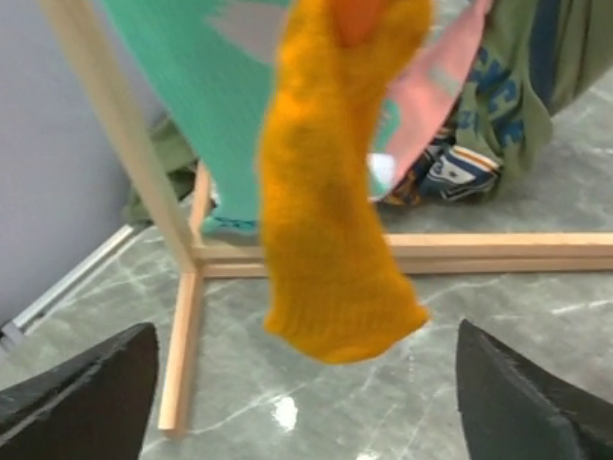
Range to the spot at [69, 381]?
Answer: About 0.103 m
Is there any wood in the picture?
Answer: Yes, there is.
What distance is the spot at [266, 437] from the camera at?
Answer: About 0.414 m
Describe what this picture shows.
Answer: A mustard-yellow knit item hangs in front of a light wooden rack with green, pink and patterned fabrics behind it, and dark gripper fingers show at the lower edges.
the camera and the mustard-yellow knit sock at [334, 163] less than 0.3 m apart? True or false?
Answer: True
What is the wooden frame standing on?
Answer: The wooden frame is standing on a grey marbled surface.
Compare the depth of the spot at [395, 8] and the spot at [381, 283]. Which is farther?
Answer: The spot at [381, 283]
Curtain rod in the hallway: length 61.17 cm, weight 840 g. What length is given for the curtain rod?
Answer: 61.17 cm
